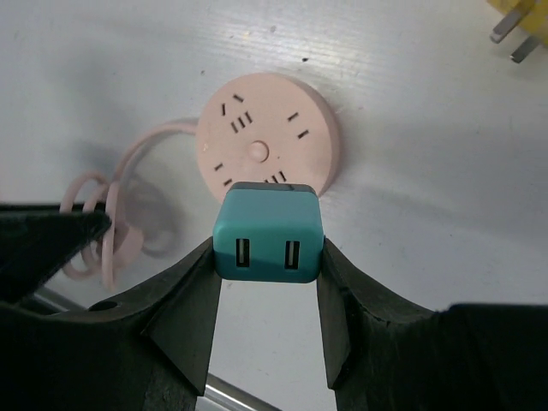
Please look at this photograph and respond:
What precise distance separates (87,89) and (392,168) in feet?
0.885

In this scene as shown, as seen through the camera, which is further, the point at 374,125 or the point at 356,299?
the point at 374,125

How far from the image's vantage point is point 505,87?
0.193 meters

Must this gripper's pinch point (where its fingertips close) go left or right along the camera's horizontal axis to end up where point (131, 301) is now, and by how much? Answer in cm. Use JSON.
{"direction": "left", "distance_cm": 3.0}

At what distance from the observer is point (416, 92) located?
210 mm

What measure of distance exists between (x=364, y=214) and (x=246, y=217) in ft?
0.453

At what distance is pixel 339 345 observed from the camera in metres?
0.089

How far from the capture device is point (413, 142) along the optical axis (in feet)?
0.716

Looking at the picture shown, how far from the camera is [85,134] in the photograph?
0.313 m

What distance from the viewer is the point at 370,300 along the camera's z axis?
8.3 cm

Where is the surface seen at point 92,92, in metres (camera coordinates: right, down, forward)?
(-0.167, -0.100, 0.297)

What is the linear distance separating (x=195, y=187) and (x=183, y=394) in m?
0.209

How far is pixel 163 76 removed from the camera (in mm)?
269

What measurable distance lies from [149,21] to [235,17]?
7.5 cm

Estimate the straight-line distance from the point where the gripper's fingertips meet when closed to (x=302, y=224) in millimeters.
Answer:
33

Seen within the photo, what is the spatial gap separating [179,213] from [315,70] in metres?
0.166

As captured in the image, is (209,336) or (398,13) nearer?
(209,336)

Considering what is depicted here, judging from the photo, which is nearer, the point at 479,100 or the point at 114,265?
the point at 479,100

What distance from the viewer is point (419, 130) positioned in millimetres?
215

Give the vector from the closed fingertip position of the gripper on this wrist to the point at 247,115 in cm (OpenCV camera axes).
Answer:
(-1.6, -7.7, 7.3)

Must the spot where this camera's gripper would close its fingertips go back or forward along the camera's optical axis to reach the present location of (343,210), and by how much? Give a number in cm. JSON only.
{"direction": "forward", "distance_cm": 9.7}

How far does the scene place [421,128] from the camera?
214mm

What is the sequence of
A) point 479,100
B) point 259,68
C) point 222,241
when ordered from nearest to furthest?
point 222,241 → point 479,100 → point 259,68

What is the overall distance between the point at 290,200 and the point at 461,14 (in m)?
0.156

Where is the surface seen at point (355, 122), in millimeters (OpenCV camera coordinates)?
(51, -55, 227)

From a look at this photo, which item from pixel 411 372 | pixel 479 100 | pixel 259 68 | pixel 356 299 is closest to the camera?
pixel 411 372

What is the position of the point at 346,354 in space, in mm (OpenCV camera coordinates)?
(15, 35, 79)
